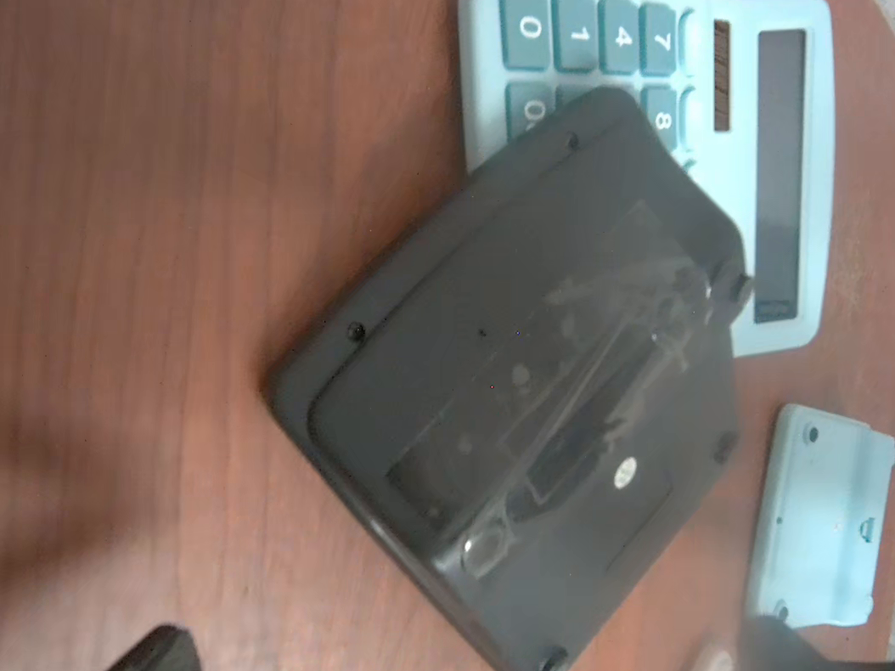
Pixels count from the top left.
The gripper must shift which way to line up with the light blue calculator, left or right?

right

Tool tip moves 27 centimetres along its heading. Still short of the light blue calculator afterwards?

no

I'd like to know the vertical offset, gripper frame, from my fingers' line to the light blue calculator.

7.2 centimetres up

